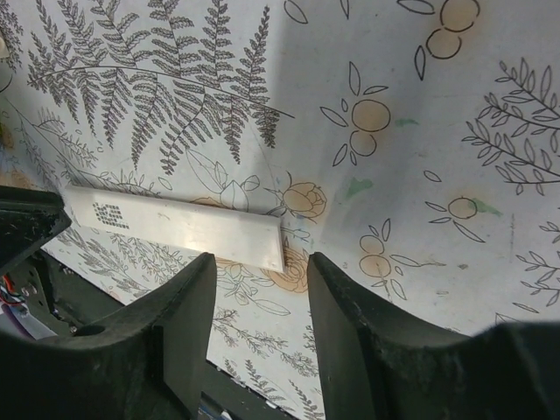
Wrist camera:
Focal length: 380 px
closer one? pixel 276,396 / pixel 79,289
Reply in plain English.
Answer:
Between pixel 79,289 and pixel 276,396, the nearer to the camera turns out to be pixel 276,396.
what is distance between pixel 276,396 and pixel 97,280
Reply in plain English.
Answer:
The direct distance between pixel 276,396 and pixel 97,280 works out to 15.6 centimeters.
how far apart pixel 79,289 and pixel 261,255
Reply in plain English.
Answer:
A straight line from pixel 79,289 to pixel 261,255 would be 20.4 centimeters long.
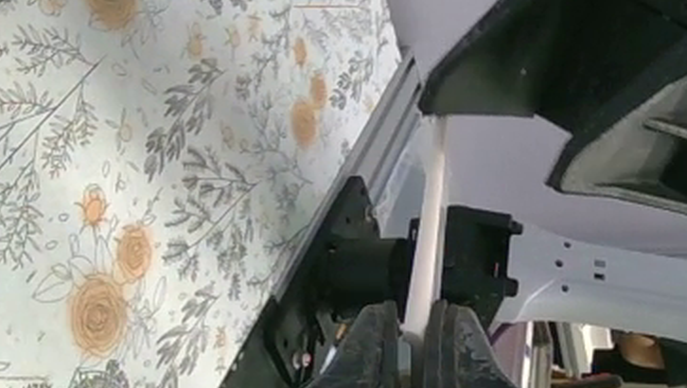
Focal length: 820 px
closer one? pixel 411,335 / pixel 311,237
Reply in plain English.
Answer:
Between pixel 311,237 and pixel 411,335, the nearer to the camera turns out to be pixel 411,335.
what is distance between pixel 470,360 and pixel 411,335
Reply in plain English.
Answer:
The direct distance between pixel 470,360 and pixel 411,335 works out to 1.6 centimeters.
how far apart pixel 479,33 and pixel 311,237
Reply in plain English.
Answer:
A straight line from pixel 479,33 to pixel 311,237 would be 41.6 centimeters long.
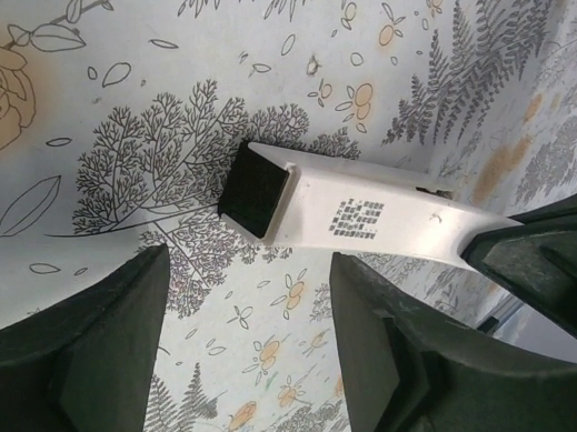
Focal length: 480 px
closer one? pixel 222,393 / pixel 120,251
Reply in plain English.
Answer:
Between pixel 120,251 and pixel 222,393, the nearer to the camera turns out to be pixel 120,251.
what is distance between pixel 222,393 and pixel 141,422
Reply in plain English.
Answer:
The direct distance between pixel 222,393 and pixel 141,422 works out to 12.3 centimeters.
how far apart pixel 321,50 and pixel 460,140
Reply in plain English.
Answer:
A straight line from pixel 321,50 to pixel 460,140 would be 15.0 centimeters long.
